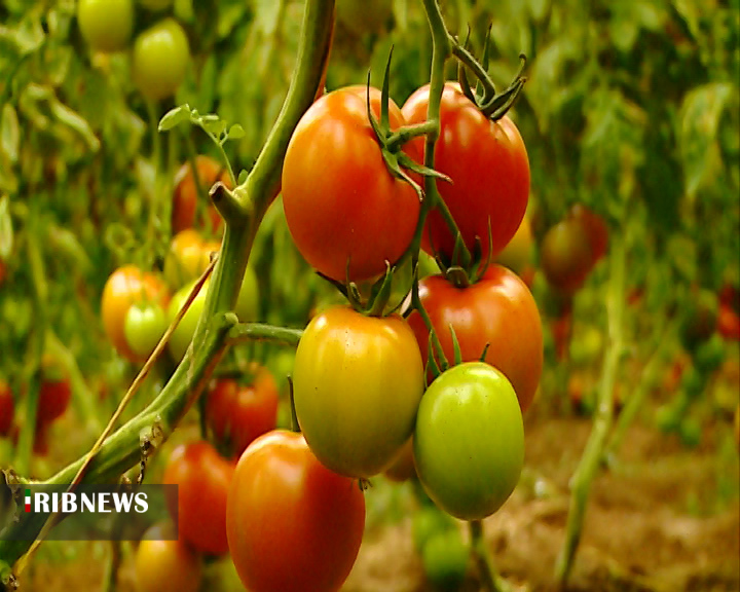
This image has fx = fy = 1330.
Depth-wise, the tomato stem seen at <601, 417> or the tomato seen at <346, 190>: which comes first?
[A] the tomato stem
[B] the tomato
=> [B]
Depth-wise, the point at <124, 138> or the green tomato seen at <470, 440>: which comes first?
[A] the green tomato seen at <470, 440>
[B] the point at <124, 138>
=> [A]
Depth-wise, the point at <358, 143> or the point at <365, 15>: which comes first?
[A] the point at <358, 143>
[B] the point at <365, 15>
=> [A]
